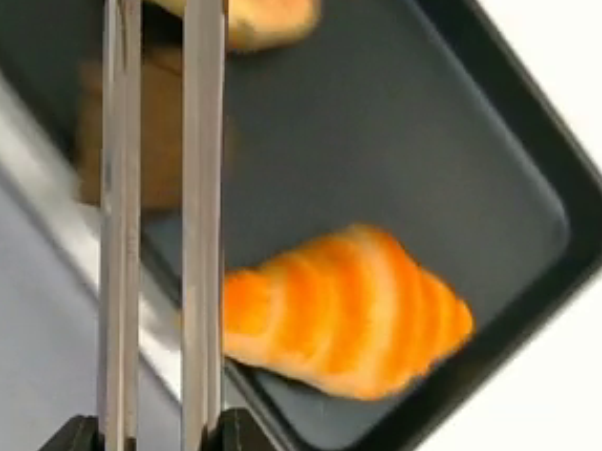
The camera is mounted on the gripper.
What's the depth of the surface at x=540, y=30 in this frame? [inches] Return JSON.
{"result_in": 20.2}
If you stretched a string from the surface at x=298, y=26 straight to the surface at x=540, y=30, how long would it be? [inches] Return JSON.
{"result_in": 6.4}
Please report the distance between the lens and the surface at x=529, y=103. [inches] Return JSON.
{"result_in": 18.7}
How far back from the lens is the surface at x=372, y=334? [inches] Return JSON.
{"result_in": 14.5}
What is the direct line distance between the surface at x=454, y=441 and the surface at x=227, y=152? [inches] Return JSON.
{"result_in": 7.4}
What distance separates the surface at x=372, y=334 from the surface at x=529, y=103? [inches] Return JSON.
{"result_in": 7.0}
